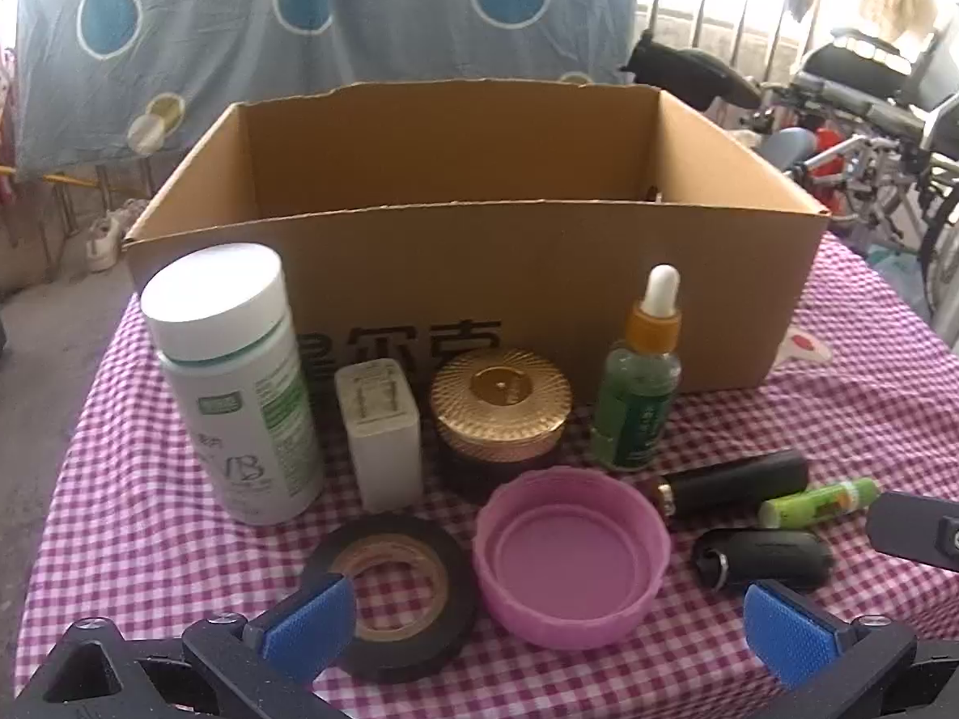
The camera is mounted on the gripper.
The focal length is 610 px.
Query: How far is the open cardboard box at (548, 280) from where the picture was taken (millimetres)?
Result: 239 mm.
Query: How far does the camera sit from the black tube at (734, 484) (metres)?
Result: 0.247 m.
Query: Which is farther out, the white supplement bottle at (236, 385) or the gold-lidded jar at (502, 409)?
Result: The gold-lidded jar.
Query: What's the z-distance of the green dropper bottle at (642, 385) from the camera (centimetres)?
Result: 23.6 cm.
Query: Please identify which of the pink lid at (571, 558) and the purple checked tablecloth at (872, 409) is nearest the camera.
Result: The pink lid.
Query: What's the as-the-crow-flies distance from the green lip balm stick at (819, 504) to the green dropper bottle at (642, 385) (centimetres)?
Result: 9.8 cm.
